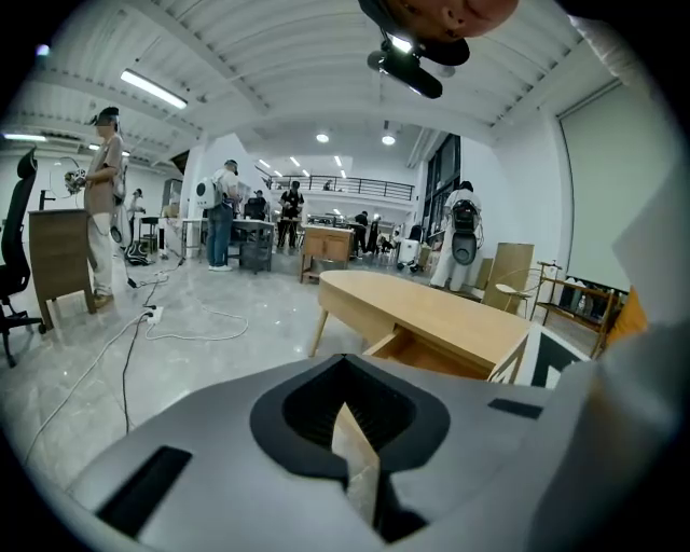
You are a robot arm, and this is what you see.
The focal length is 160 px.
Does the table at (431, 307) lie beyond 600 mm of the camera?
No.
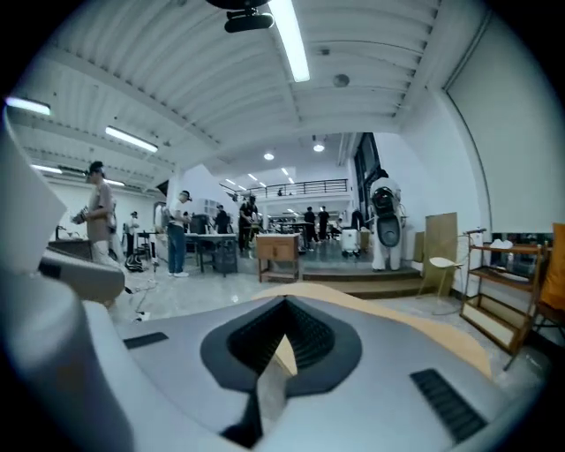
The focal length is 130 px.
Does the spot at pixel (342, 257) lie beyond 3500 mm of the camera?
No.
